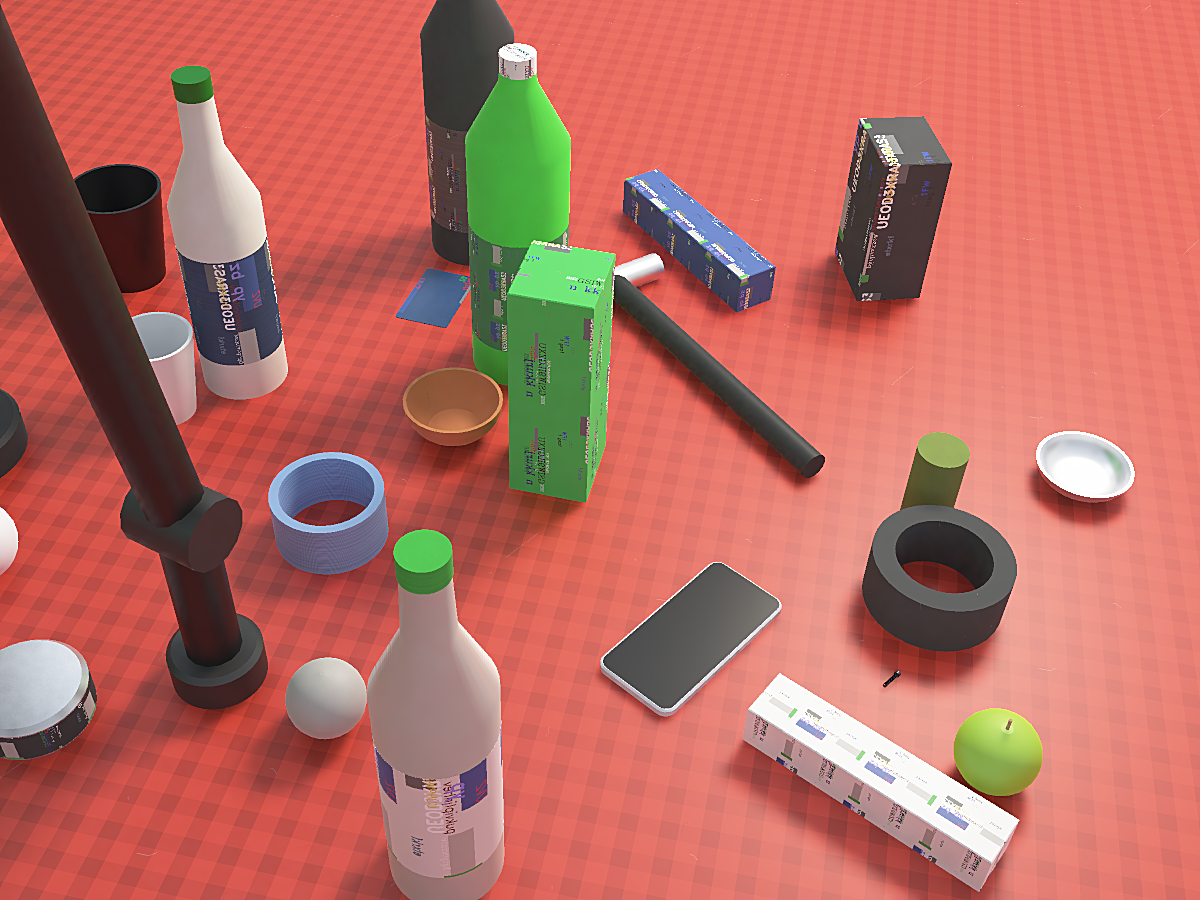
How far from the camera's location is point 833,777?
931 millimetres

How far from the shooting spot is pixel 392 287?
1357mm

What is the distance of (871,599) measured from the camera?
106.2 cm

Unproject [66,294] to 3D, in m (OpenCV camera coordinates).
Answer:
(-0.278, -0.081, 0.706)

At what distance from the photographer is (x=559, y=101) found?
5.387 feet

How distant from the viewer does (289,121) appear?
1585 millimetres

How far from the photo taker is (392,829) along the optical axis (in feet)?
2.73

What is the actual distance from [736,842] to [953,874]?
14.5cm

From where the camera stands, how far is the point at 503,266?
116.2 centimetres

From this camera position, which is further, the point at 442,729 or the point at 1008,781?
the point at 1008,781

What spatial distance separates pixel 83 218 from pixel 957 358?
86.8 cm

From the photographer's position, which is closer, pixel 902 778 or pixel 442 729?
pixel 442 729

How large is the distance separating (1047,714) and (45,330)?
958 mm

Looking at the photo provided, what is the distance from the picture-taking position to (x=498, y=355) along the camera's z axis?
123.3 centimetres

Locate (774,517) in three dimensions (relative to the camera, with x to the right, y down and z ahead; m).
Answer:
(0.147, 0.057, 1.142)

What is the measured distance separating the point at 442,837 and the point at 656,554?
0.36m

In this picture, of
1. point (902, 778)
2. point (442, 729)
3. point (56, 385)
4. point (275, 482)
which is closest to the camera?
point (442, 729)
